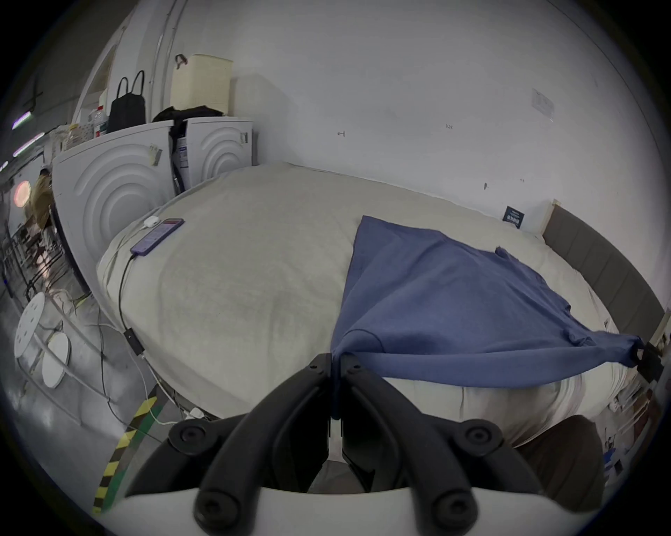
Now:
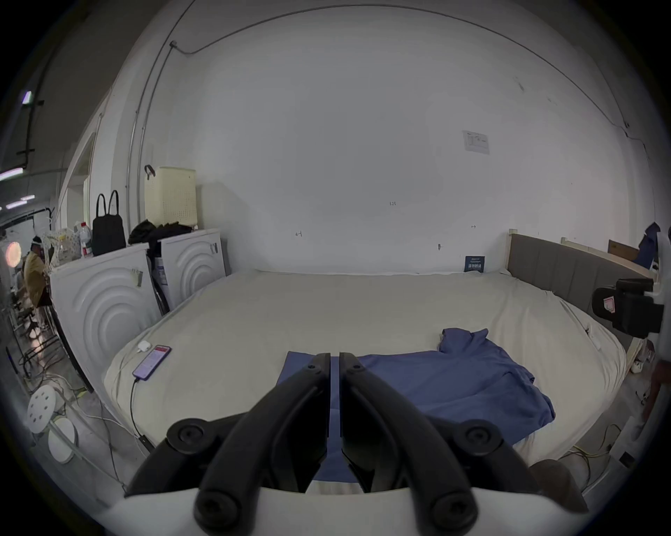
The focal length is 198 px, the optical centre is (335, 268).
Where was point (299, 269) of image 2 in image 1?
[334, 171]
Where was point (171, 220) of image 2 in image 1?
[199, 104]
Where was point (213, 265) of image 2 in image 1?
[240, 155]
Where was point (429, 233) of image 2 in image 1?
[479, 169]
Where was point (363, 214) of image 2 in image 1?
[416, 128]
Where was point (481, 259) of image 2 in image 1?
[521, 215]
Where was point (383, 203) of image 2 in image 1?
[439, 124]
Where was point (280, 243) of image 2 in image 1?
[319, 141]
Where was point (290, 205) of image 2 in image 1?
[337, 103]
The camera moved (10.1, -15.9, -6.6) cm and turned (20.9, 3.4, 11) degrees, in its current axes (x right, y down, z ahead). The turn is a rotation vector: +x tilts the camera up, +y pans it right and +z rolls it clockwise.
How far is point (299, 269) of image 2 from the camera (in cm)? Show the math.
Match in image 1: (334, 171)
Lens distortion: too large to triangulate
Depth by eye ≈ 142.0 cm
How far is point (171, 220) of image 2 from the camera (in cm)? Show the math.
Match in image 1: (199, 104)
Lens distortion: too large to triangulate
Depth by eye ≈ 102.7 cm
